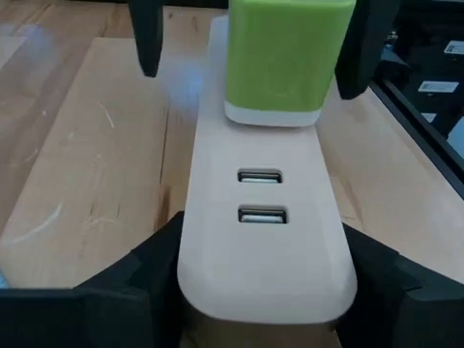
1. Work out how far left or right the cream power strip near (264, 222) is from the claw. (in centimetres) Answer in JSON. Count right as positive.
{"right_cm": 0.3}
